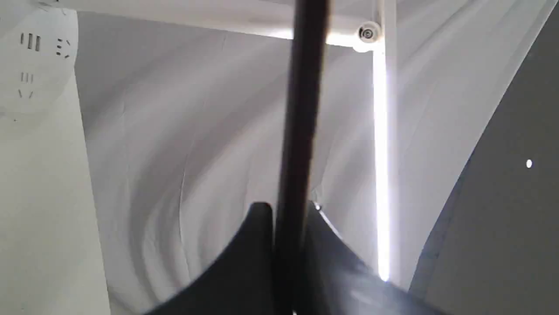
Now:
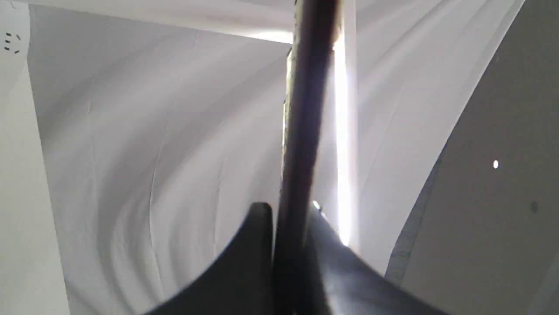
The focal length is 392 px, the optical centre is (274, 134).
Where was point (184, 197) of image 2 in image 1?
[212, 196]
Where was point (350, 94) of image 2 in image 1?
[389, 93]
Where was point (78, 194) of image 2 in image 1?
[112, 192]
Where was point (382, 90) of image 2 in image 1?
[411, 89]
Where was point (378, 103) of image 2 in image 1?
[408, 102]
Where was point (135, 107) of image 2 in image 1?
[166, 108]
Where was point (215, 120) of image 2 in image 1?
[243, 120]
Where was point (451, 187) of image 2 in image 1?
[482, 188]
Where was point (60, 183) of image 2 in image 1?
[95, 182]
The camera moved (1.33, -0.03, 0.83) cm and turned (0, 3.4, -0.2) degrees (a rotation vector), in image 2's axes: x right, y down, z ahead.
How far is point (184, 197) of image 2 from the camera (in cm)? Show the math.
Same point in image 1: (212, 196)
Lens distortion: small
Corrected for the turn = (212, 196) rotated by (0, -3.4, 0.2) degrees = (188, 196)
Disparity in x = 188 - 184 = 4 px, too small to triangulate
Depth by eye ≈ 150.3 cm
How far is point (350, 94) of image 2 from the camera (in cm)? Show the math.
Same point in image 1: (389, 93)
Lens distortion: small
Corrected for the turn = (389, 93) rotated by (0, -3.4, 0.2) degrees = (364, 94)
Disparity in x = 364 - 350 = 14 px
Pixels from centre = 364 - 274 = 90 px
Depth = (focal length × move right - pixels from centre × move ahead) / disparity = (392 × 1.33 - 90 × 0.83) / 14 = (521.36 - 74.7) / 14 = 446.66 / 14 = 31.9 cm
